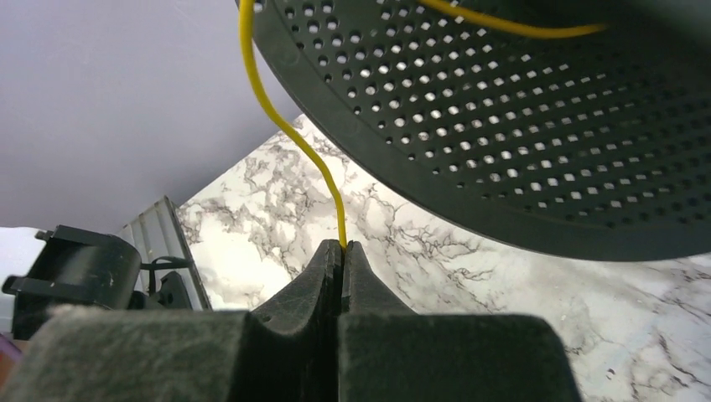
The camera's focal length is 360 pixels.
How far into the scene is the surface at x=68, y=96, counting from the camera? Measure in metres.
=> 0.467m, roughly.
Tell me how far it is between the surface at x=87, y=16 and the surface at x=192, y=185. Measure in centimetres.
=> Close to 26.3cm.
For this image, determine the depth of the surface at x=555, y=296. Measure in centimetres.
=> The depth is 25.7cm.
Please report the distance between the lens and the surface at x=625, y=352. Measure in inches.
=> The camera is 8.7in from the surface at x=625, y=352.
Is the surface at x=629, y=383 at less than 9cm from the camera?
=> No.
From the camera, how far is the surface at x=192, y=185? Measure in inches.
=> Somewhere near 23.7in.
